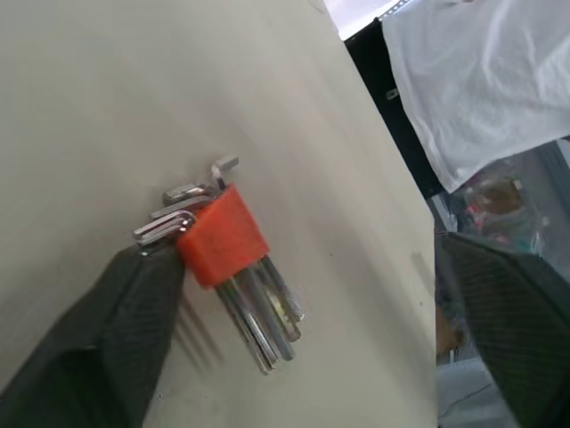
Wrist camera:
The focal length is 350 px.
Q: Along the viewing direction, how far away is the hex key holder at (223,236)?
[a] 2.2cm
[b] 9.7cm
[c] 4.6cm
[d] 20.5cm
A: b
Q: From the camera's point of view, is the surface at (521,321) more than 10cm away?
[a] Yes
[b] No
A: b
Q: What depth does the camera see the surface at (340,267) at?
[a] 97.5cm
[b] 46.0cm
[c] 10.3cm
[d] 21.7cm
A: d
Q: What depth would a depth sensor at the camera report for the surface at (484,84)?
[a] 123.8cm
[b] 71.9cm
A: b
